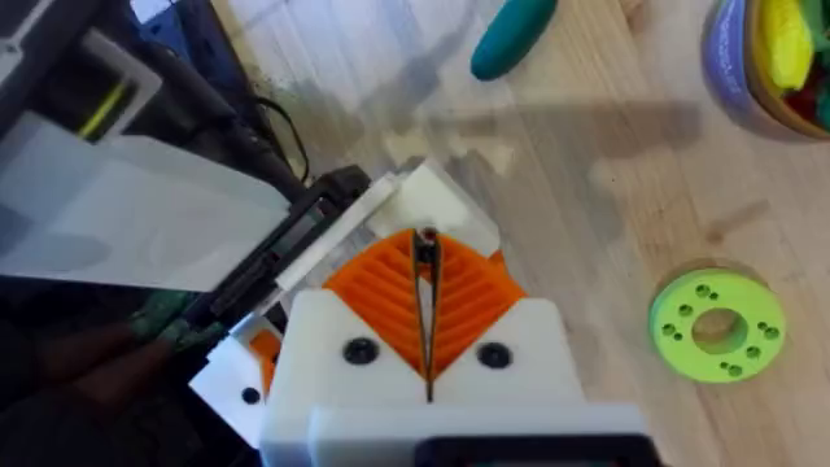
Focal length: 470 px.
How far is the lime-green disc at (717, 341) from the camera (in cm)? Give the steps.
Actual span ≈ 8.9 cm
Edge pixels: (717, 269), (717, 382)
Span in the image = 382 − 269 = 113 px
Distance from the camera = focal length × actual span ÷ span in the image = 470 × 8.9 ÷ 113 = 37.0 cm
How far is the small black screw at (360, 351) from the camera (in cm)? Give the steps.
Actual span ≈ 1.0 cm
Edge pixels: (343, 351), (378, 351)
Span in the image = 378 − 343 = 35 px
Distance from the camera = focal length × actual span ÷ span in the image = 470 × 1.0 ÷ 35 = 13.4 cm
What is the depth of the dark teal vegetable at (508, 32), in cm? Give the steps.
Actual span ≈ 3.2 cm
Edge pixels: (493, 22), (530, 48)
Span in the image = √((530 − 493)² + (48 − 22)²) = 45 px
Distance from the camera = focal length × actual span ÷ span in the image = 470 × 3.2 ÷ 45 = 33.4 cm
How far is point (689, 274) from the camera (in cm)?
36.2
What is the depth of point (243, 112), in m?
0.39
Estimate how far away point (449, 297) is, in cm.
16.4
